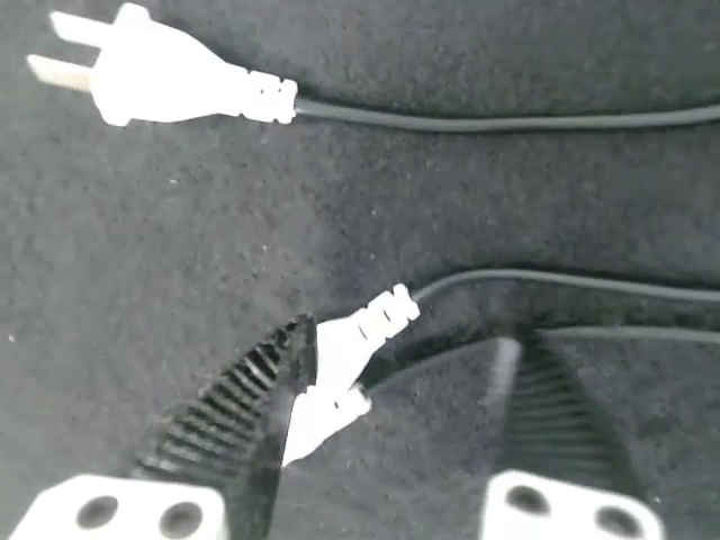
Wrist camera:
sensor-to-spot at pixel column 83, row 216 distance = 13.7 cm.
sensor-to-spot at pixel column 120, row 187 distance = 13.2 cm.
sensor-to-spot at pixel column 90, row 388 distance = 15.8 cm.
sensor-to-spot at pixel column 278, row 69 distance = 11.4 cm.
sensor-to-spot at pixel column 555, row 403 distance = 9.2 cm.
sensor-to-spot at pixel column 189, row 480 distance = 8.1 cm.
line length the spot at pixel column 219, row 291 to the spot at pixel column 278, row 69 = 5.9 cm.
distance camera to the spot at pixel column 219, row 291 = 13.7 cm.
